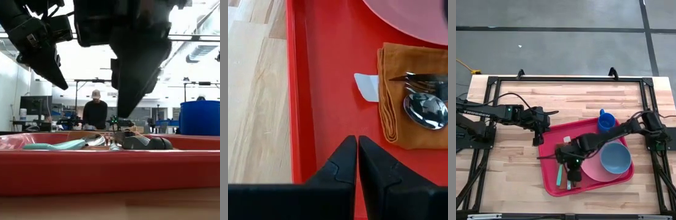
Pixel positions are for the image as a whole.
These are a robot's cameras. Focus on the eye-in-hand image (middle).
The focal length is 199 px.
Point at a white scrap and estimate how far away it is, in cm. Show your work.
Location: (365, 86)
Endpoints: (357, 88), (378, 88)
Apparent size = 378 − 357 = 21 px
Actual size ≈ 2.4 cm
Depth = focal length × actual size / apparent size = 199 × 2.4 / 21 = 22.7 cm
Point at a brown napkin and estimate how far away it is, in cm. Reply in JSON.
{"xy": [392, 116], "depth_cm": 21.4}
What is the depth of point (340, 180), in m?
0.06
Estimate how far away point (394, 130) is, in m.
0.21
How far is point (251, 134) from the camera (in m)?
0.22
